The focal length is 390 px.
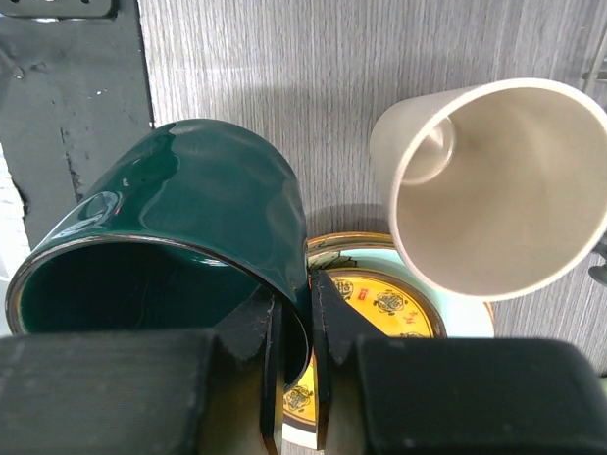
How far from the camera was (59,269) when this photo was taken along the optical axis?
0.120 m

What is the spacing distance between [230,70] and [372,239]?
14.1cm

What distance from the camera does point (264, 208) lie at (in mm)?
121

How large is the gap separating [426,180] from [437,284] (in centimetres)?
13.0

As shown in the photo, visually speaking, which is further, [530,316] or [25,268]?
[530,316]

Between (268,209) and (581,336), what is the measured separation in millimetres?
335

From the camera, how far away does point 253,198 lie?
0.120 metres

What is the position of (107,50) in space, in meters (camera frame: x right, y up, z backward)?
(-0.121, 0.109, -0.237)

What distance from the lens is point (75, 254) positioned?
0.127 meters

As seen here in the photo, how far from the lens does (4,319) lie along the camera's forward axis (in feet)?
1.021

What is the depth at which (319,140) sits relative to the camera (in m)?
0.259

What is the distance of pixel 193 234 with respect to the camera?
0.317 feet

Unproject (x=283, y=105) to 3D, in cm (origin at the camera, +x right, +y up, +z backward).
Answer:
(-1.3, 7.9, -25.0)

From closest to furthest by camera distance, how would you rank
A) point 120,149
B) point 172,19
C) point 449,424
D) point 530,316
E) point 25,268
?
1. point 449,424
2. point 25,268
3. point 172,19
4. point 120,149
5. point 530,316

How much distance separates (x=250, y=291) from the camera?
0.562 ft

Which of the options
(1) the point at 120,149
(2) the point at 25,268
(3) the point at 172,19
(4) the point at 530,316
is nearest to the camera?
(2) the point at 25,268

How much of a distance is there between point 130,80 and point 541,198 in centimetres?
24.3

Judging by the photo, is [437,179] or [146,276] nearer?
[146,276]

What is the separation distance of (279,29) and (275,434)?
0.223 metres

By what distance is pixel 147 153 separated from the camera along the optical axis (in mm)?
127

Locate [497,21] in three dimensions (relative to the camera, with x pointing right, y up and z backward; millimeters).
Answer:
(119, 126, -232)

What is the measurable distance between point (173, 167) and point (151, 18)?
0.164m

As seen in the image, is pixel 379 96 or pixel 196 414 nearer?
pixel 196 414
